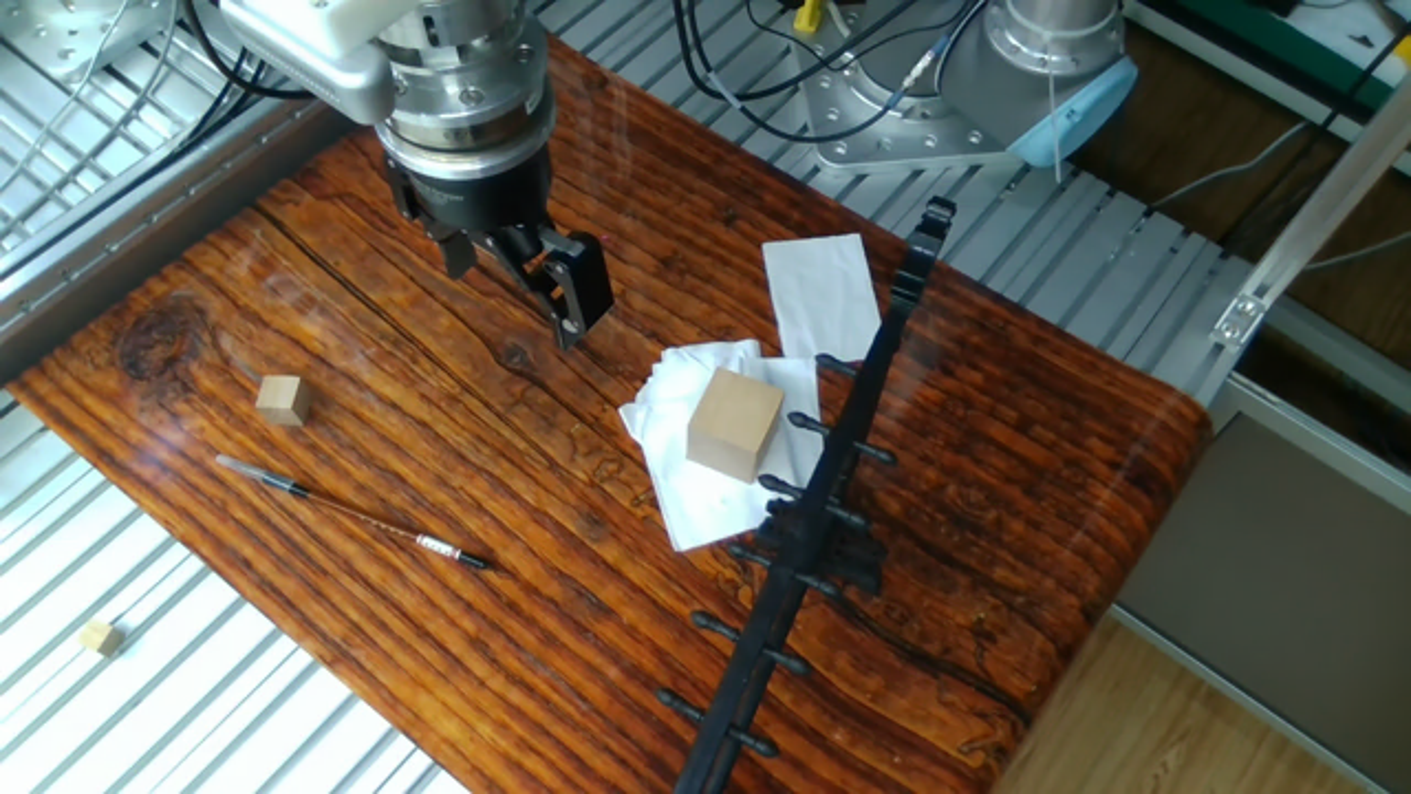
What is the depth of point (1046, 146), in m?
0.873
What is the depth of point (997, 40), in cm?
84.2
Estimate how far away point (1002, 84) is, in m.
0.864
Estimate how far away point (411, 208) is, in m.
0.611
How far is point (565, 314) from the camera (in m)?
0.588
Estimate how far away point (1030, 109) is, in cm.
86.5
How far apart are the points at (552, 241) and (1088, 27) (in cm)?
49.6
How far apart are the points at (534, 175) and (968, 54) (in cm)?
52.1
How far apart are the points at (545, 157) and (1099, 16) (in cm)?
49.2
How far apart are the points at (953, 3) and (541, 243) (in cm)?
53.0
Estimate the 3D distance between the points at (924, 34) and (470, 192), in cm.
56.1
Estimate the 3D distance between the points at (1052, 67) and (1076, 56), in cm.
2.0
